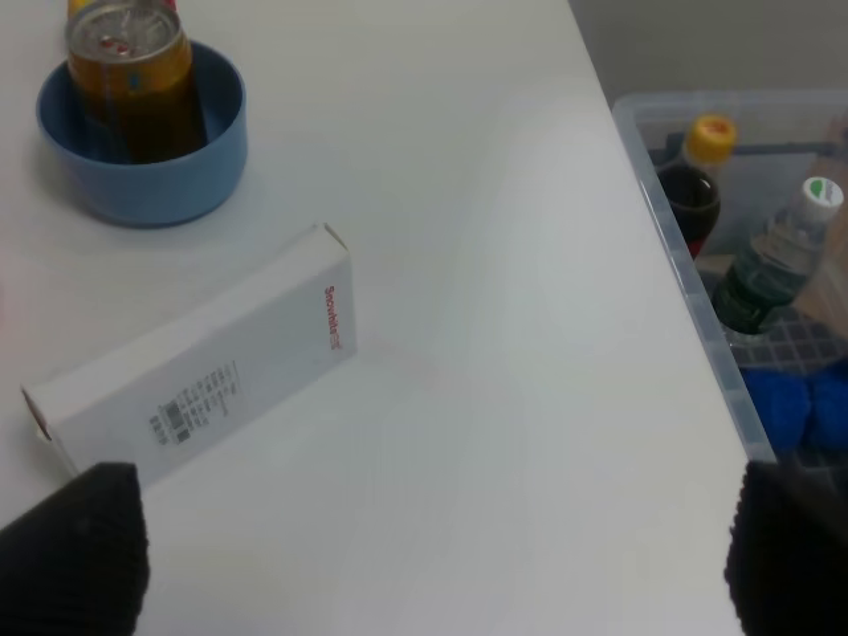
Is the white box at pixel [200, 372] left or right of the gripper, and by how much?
Left by 9.7 centimeters.
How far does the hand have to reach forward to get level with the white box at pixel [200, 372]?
About 23.0 centimeters.
